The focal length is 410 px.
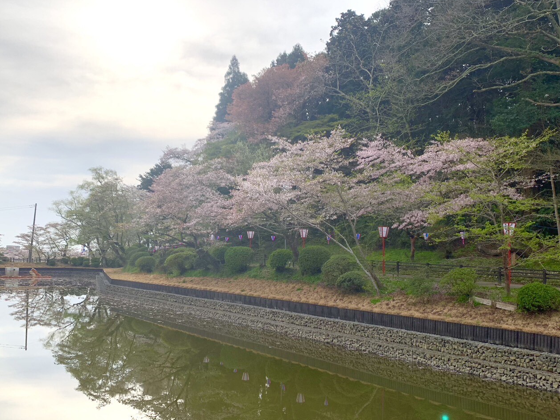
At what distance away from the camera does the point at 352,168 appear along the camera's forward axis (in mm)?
22157

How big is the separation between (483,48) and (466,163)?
882 centimetres

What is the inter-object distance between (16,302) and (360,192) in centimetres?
2183

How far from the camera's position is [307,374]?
11.2 m

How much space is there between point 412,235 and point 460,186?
6.65 m

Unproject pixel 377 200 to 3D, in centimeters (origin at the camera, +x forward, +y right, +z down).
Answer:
(1630, 392, -39)

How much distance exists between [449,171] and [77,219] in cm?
3549

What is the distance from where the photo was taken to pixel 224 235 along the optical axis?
2815cm

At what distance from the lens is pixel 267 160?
2616 centimetres

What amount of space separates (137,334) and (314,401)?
1044 cm

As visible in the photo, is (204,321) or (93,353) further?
(204,321)

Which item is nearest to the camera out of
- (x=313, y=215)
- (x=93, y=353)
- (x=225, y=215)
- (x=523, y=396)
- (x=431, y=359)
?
(x=523, y=396)

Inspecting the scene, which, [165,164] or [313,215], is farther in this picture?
[165,164]

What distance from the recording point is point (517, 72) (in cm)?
1868

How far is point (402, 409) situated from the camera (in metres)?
8.62

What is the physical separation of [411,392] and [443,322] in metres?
2.47

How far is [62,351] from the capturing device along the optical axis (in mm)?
14740

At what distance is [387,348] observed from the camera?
40.6 ft

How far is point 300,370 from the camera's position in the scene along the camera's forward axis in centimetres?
1164

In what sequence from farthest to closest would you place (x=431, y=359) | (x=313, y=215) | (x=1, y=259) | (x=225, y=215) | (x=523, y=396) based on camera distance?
(x=1, y=259)
(x=225, y=215)
(x=313, y=215)
(x=431, y=359)
(x=523, y=396)

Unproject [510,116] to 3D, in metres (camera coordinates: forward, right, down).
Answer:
(16.65, 9.46, -3.85)

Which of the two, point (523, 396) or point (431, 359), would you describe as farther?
point (431, 359)

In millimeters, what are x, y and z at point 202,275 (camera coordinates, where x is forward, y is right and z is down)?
(25193, -4718, 4028)
